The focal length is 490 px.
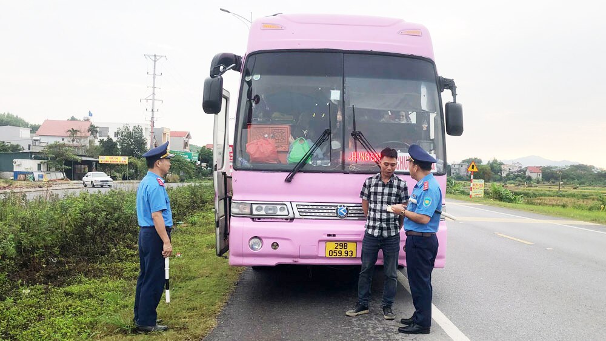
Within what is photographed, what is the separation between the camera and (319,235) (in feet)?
16.8

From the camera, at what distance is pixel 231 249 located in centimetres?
528

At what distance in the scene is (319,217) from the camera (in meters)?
5.21

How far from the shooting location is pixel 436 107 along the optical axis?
5.75 meters

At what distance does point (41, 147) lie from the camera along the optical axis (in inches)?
3140

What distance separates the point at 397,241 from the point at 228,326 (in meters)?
1.91

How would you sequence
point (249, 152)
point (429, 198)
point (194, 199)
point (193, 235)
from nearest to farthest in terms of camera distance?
point (429, 198)
point (249, 152)
point (193, 235)
point (194, 199)

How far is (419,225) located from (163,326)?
2613 mm

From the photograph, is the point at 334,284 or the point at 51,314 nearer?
the point at 51,314

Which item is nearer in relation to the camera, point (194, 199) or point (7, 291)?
point (7, 291)

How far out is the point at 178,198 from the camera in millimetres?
16750

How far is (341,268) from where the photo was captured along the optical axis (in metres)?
5.72

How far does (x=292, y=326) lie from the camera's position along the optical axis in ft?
15.8

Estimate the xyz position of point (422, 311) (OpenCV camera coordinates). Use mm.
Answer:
(1137, 1348, 4648)

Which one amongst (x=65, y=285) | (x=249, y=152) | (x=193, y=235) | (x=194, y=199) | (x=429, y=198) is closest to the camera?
(x=429, y=198)

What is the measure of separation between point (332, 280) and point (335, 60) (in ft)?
10.3

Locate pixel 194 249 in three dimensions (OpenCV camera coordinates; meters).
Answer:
(-2.15, 1.56, 9.66)

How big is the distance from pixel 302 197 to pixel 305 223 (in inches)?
11.1

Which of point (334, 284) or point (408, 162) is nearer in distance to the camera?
point (408, 162)

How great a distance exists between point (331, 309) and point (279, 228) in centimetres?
114

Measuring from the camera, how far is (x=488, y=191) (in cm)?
4088

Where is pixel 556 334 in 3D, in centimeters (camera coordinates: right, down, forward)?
(241, 157, 464)

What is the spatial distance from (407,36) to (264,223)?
279 cm
